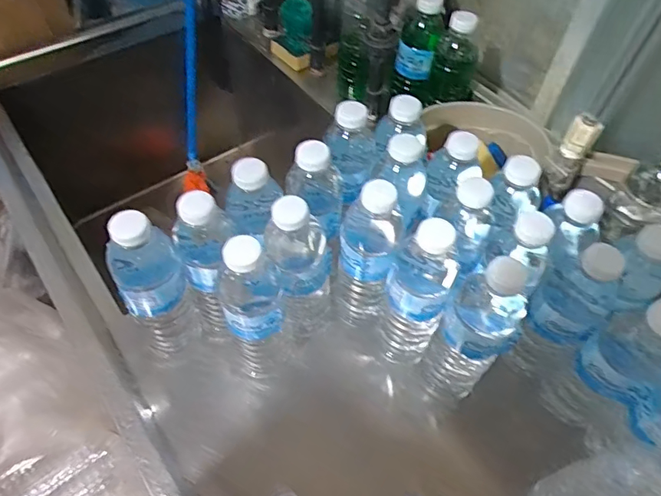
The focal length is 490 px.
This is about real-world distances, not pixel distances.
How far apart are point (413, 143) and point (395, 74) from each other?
29.8cm

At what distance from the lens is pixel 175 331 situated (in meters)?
0.53

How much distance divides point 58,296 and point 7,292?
0.41 m

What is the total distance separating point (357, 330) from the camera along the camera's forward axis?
1.879 feet

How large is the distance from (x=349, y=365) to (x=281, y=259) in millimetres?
176

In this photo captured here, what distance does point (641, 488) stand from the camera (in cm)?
32.8

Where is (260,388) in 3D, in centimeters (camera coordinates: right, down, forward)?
(-7.9, 15.8, 54.7)

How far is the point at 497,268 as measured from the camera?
391mm

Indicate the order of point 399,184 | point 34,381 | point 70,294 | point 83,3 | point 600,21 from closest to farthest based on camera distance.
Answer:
point 399,184
point 600,21
point 70,294
point 34,381
point 83,3

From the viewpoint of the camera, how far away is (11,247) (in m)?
1.08

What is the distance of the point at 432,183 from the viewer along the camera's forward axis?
51.5 centimetres

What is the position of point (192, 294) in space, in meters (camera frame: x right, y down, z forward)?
(-0.142, 0.048, 0.504)

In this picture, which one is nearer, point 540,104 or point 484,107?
point 484,107

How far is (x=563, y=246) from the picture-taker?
17.56 inches

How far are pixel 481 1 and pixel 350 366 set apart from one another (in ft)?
2.04

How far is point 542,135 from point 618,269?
26.6 cm

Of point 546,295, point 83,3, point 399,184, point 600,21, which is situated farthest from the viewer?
point 83,3

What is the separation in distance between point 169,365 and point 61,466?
50.8cm

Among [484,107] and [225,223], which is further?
[484,107]

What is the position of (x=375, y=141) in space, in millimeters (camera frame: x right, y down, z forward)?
(49, -116, 533)

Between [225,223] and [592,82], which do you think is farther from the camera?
[592,82]

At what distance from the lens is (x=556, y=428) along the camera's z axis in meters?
0.54

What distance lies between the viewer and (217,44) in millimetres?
1018
